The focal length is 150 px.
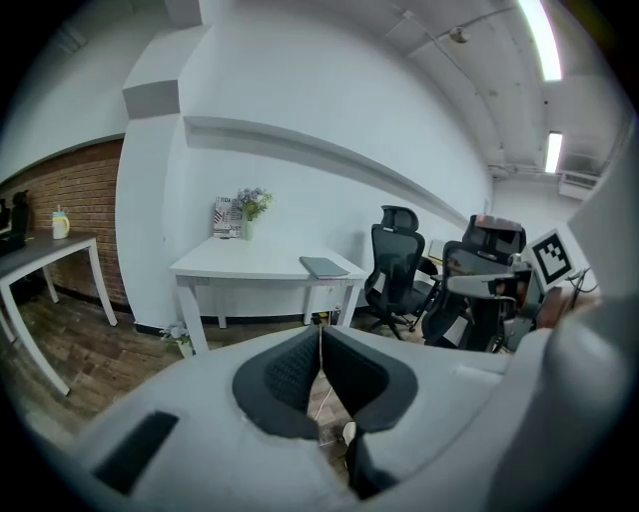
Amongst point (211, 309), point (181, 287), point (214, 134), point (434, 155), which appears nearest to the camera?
point (181, 287)

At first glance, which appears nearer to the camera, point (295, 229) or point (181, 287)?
point (181, 287)

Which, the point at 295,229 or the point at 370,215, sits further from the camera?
the point at 370,215

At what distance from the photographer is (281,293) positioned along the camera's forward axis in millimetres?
1202

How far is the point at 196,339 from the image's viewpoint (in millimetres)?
496

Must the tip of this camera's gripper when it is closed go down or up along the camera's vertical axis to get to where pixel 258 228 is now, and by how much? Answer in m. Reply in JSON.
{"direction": "up", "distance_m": 0.229}

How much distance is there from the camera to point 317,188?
107.0 centimetres

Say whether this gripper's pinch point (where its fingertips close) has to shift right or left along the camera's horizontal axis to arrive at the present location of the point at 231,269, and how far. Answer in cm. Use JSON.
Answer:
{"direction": "left", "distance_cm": 31.3}

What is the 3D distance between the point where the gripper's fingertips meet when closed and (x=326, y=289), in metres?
1.284

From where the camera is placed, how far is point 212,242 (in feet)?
2.430

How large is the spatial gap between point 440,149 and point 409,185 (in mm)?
728

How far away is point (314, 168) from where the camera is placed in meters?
1.015

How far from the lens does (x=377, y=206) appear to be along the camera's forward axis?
1.316 metres

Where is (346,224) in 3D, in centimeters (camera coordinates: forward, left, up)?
(124.8, -22.8, 24.8)

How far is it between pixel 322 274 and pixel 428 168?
1651mm

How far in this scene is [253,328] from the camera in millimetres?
1142

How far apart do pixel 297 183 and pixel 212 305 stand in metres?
1.137

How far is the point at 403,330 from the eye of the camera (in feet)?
4.563

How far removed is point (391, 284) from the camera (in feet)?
3.526

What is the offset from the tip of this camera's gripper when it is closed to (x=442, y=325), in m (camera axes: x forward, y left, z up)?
(0.584, -0.716, -0.370)

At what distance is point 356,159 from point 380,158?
0.191 meters

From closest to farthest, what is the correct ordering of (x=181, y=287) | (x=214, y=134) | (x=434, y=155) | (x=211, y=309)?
1. (x=181, y=287)
2. (x=214, y=134)
3. (x=211, y=309)
4. (x=434, y=155)

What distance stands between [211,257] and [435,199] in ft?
7.266

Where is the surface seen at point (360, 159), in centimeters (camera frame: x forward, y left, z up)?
(104.3, -31.9, 73.5)

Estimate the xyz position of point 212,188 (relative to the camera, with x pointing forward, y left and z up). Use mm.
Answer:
(805, 694, 420)

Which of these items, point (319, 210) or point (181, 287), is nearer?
point (181, 287)

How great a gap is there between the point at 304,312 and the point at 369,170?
4.621 ft
